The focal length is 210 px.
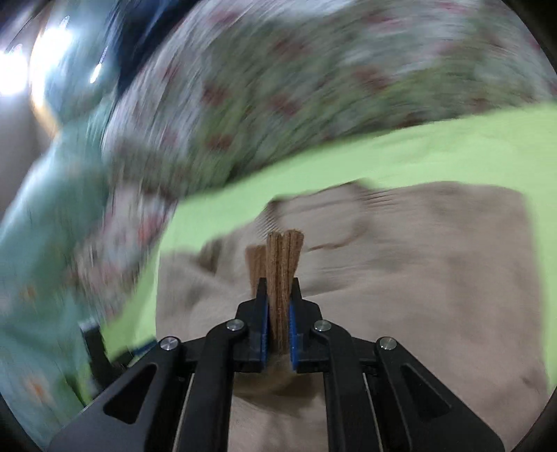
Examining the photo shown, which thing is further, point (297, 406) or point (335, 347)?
point (297, 406)

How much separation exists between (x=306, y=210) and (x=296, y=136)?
0.525ft

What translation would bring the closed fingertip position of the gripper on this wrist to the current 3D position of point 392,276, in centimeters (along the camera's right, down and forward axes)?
(9.9, 0.5, 3.3)

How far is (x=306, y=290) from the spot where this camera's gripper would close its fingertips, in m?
0.082

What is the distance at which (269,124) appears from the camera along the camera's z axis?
0.333m

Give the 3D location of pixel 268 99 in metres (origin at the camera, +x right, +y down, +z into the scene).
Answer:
(-0.012, -0.207, 0.296)

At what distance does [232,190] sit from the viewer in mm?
399

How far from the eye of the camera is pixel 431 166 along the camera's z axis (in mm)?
196

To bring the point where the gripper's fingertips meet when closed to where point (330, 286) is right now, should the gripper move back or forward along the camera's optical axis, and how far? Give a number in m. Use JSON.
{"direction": "forward", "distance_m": 0.063}

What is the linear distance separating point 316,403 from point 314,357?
0.337 feet

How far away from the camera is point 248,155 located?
39.6cm

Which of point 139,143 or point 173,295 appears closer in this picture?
point 173,295

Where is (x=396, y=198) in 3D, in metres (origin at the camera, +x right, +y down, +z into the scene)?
(0.121, -0.032, 0.192)

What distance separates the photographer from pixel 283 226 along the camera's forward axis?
263 mm

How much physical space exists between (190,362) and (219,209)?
13.55 inches

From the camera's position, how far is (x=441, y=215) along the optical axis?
15.2 cm

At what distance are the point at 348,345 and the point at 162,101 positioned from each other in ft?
1.489

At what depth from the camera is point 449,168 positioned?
0.179 m

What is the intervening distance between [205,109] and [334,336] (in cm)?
37.5

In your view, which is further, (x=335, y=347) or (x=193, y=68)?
(x=193, y=68)

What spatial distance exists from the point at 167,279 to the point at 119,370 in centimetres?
16.1

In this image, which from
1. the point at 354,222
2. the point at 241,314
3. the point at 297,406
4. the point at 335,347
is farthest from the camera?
the point at 354,222

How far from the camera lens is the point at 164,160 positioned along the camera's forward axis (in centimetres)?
42.7

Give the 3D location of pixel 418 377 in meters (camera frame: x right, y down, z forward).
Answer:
(0.048, 0.051, 0.048)

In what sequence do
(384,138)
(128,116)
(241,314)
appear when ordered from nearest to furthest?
(241,314)
(384,138)
(128,116)

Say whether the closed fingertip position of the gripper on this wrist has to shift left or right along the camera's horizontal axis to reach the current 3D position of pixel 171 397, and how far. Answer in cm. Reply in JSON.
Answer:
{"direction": "left", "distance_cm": 3.6}

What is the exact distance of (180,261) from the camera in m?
0.287
